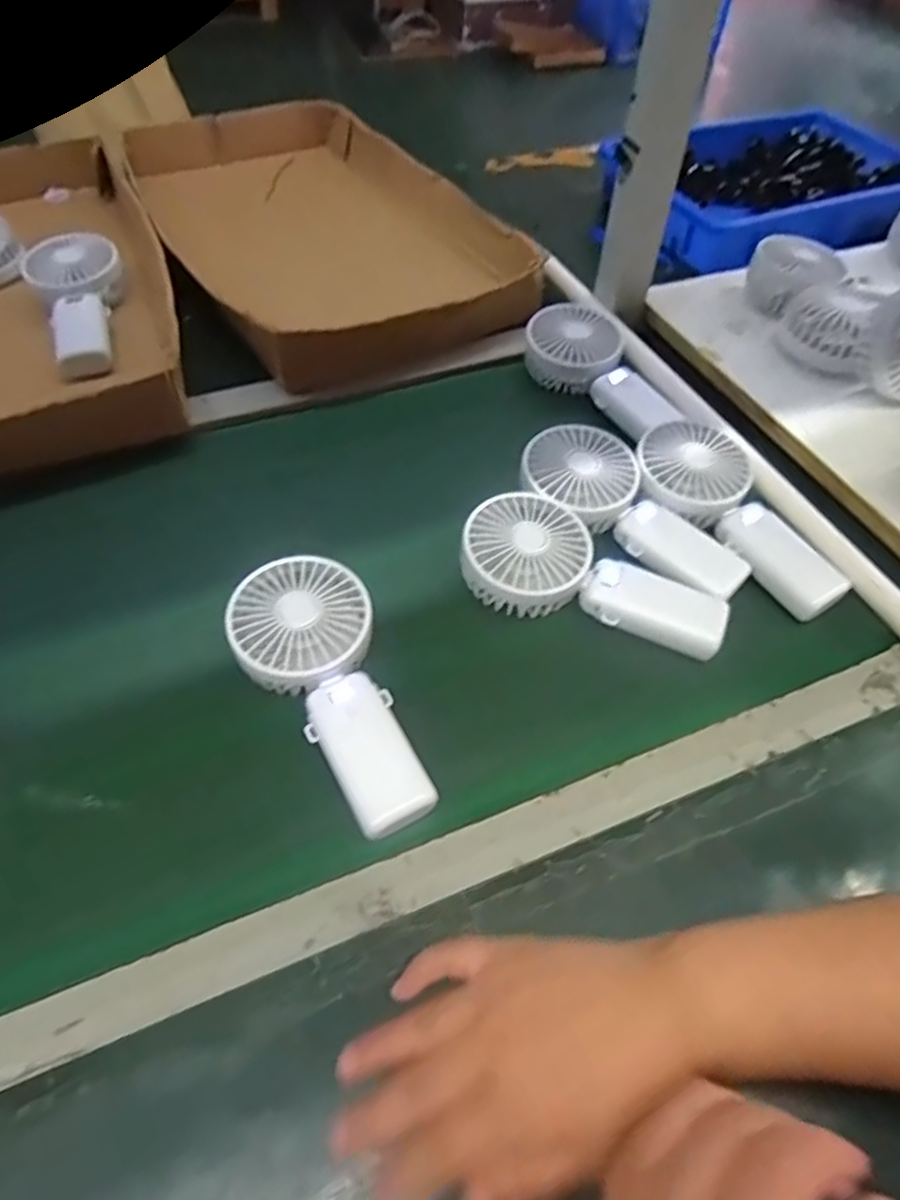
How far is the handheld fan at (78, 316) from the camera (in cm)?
65.4
